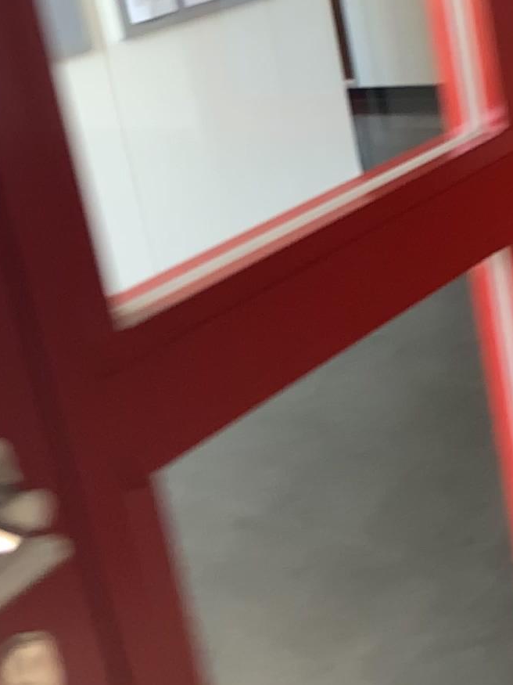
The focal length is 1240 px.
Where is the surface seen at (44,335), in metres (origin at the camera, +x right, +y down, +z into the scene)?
(-0.11, 0.00, 0.67)

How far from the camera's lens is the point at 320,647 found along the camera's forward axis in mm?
2267

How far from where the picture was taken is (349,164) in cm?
493

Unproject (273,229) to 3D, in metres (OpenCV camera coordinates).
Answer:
(0.01, -0.07, 0.81)

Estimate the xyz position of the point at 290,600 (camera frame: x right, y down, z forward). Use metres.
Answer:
(0.07, 0.48, 2.42)

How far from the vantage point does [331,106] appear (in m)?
4.90

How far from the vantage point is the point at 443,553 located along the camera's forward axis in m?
2.48

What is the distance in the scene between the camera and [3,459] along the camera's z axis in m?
0.65

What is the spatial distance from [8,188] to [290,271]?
22 cm

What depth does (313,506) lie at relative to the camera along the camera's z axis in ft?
8.96

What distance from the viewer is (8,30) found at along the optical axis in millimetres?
621

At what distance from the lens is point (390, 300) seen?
0.87m

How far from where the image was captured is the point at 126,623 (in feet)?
2.42
